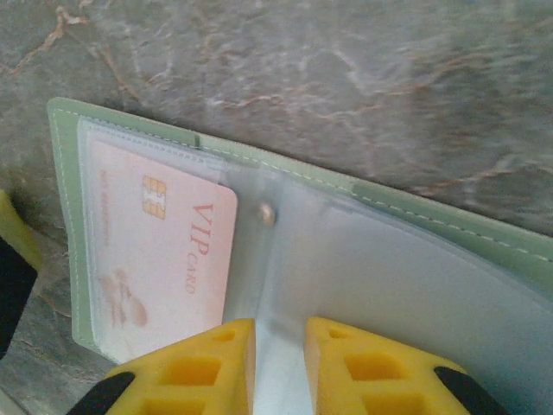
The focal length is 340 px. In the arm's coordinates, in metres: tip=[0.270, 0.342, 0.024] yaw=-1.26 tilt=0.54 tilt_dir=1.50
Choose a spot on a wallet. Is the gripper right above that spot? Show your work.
Wallet: at (199, 231)
Spot straight below the gripper: (287, 324)
Error right in the picture ≈ -0.029 m
Error up in the picture ≈ 0.024 m
Picture right, in the arm's axes = (cos(yaw), sin(yaw)) = (cos(-1.26), sin(-1.26)) = (0.306, -0.952)
Picture up, in the arm's axes = (-sin(yaw), cos(yaw)) = (0.952, 0.306)
Move = error right × picture right + error up × picture up = -0.029 × (0.306, -0.952) + 0.024 × (0.952, 0.306) = (0.014, 0.035) m
Target = tip + move = (0.270, 0.342) + (0.014, 0.035) = (0.284, 0.377) m
Distance to move = √(0.014² + 0.035²) = 0.038 m
Lined up (within 0.02 m)? 0.038 ≥ 0.02, so no
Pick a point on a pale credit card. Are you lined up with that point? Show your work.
Pale credit card: at (162, 220)
Spot straight below the gripper: (287, 324)
Error right in the picture ≈ -0.043 m
Error up in the picture ≈ 0.025 m
Picture right, in the arm's axes = (cos(yaw), sin(yaw)) = (cos(-1.26), sin(-1.26)) = (0.306, -0.952)
Picture up, in the arm's axes = (-sin(yaw), cos(yaw)) = (0.952, 0.306)
Move = error right × picture right + error up × picture up = -0.043 × (0.306, -0.952) + 0.025 × (0.952, 0.306) = (0.011, 0.049) m
Target = tip + move = (0.270, 0.342) + (0.011, 0.049) = (0.281, 0.391) m
Distance to move = √(0.011² + 0.049²) = 0.050 m
Lined up (within 0.02 m)? 0.050 ≥ 0.02, so no
